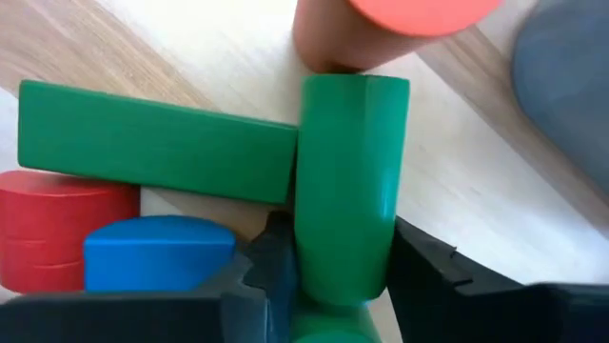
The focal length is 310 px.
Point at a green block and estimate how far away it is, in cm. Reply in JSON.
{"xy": [347, 181], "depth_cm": 8.0}
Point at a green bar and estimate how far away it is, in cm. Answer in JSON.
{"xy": [151, 143], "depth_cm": 8.4}
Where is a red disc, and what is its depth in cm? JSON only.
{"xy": [48, 224], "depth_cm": 8.1}
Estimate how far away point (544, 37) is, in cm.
8.8
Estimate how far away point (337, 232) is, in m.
0.08
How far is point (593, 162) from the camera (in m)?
0.10
